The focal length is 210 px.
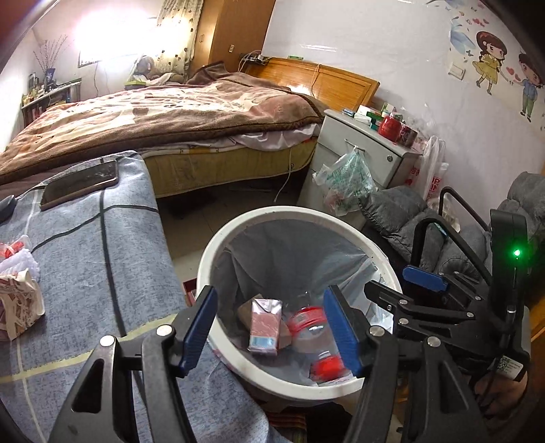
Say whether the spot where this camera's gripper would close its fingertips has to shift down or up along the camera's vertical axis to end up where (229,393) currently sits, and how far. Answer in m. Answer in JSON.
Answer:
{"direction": "down", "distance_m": 0.085}

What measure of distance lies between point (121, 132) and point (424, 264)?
0.932m

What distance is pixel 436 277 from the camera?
6.51 inches

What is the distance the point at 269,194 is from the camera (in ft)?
3.749

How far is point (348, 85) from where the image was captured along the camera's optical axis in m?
0.952

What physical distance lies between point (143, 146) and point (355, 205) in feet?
2.559

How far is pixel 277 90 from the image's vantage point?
106.7cm

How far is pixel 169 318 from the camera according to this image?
0.148 m

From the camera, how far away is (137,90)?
1.173 metres

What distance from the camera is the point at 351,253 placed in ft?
0.951

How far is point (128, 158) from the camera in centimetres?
29.5

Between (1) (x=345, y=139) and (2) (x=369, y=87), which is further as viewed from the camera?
(2) (x=369, y=87)

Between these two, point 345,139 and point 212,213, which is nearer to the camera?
point 345,139

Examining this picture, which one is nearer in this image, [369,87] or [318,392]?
[318,392]

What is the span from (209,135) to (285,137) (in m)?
0.318

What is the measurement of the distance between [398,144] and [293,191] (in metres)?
0.627

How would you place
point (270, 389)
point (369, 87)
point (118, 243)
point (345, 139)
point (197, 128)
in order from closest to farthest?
point (270, 389)
point (118, 243)
point (197, 128)
point (345, 139)
point (369, 87)

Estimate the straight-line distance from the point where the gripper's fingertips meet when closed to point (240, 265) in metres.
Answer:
0.153

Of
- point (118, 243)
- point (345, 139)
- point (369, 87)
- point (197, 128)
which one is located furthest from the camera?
point (369, 87)

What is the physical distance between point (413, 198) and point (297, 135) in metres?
0.537

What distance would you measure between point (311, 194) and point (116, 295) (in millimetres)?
963

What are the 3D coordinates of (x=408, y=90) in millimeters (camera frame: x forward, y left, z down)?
(741, -752, -784)

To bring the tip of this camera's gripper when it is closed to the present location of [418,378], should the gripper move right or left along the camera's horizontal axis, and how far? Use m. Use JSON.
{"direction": "right", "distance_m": 0.057}

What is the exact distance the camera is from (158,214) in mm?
252

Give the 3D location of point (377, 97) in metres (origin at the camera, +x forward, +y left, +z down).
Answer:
(0.921, -0.633, -0.812)

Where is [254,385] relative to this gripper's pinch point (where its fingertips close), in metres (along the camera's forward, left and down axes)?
(0.004, 0.011, 0.083)

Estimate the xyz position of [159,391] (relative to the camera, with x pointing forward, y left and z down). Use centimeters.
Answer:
(4.3, 3.3, 4.6)
